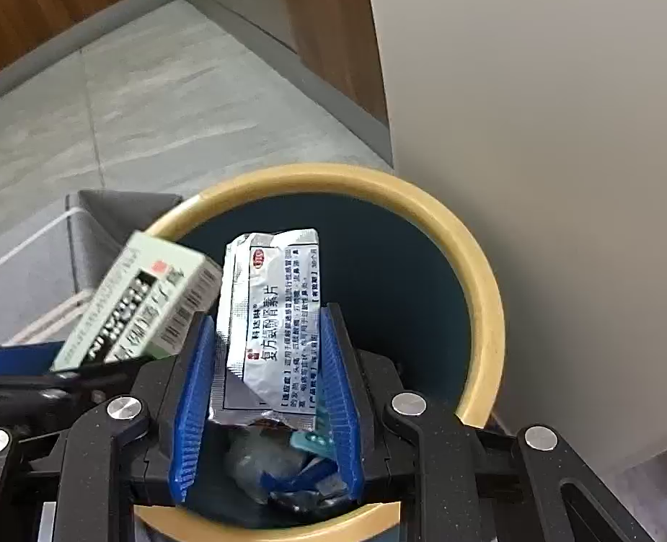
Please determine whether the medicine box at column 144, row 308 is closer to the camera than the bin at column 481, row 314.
Yes.
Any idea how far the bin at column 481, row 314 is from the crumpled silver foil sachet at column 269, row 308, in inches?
5.7 in.
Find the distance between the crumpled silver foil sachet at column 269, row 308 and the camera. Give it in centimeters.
12.3 cm.
